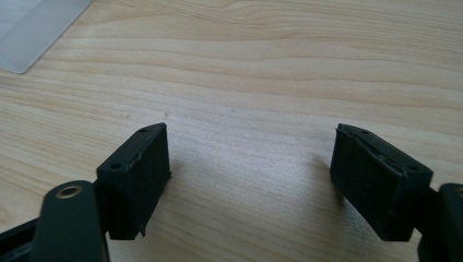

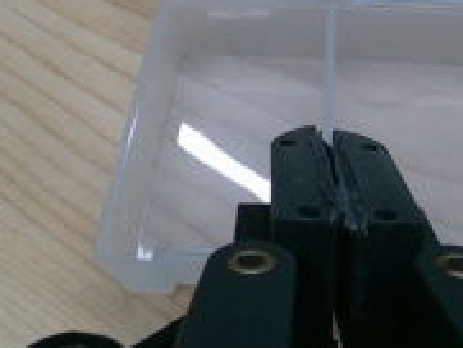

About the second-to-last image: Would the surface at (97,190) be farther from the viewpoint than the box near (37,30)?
no

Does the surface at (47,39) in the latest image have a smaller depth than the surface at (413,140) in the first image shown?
no

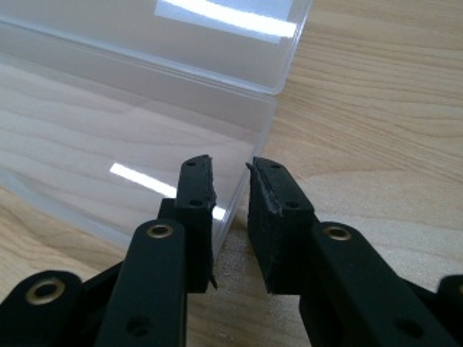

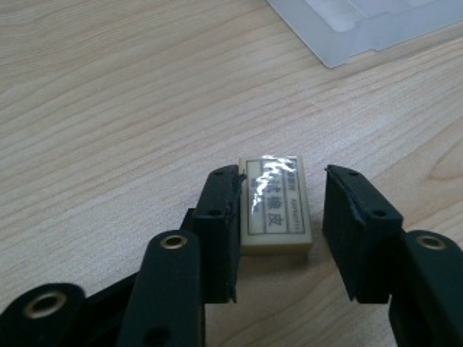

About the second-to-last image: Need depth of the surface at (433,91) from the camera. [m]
0.154 m

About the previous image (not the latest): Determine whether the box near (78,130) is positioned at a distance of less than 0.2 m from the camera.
yes

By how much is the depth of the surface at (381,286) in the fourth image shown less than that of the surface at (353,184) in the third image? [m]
0.055 m

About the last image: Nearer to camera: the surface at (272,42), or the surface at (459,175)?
the surface at (459,175)

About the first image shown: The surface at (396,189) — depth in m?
0.062 m

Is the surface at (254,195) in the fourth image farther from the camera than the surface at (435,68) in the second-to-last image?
no

